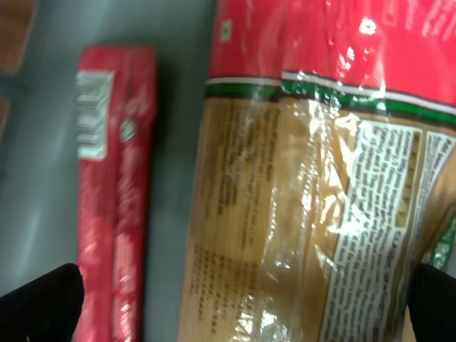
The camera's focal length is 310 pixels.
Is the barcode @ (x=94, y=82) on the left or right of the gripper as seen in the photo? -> left
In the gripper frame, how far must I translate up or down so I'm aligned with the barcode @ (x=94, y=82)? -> 5.3 centimeters up
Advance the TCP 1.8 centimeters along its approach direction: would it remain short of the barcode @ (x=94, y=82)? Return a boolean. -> true
